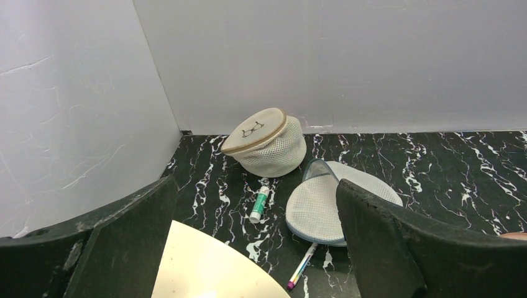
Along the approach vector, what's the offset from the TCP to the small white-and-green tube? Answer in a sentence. The gripper's remaining advance to be level with the small white-and-green tube is 17.6 centimetres.
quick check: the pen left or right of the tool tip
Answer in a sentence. In this image, the pen sits on the gripper's right.
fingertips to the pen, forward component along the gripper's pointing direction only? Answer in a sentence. Ignoring sideways offset, the pen is ahead of the fingertips along the approach axis by 5.1 centimetres.
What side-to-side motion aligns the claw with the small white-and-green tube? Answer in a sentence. Measured left/right from the fingertips, the small white-and-green tube sits 0.2 centimetres right.
